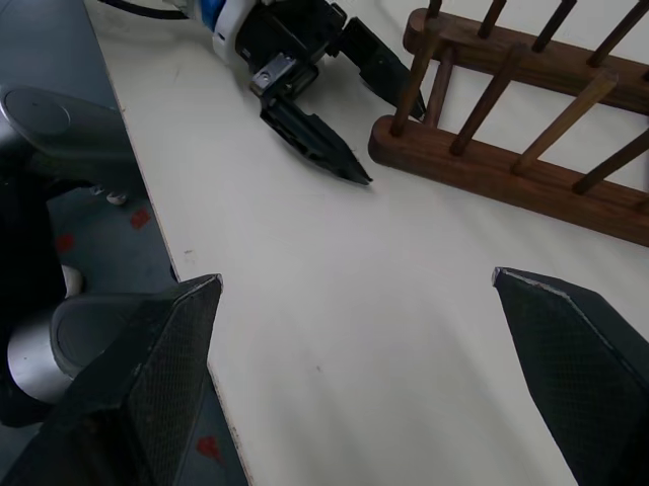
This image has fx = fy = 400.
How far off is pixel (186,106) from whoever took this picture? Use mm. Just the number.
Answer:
262
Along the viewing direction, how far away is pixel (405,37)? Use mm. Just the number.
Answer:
293
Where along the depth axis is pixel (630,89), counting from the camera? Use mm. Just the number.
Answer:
276
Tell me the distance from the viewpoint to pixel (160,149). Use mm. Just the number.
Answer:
253
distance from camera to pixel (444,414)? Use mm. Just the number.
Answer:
201
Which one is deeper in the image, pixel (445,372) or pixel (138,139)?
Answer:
pixel (138,139)
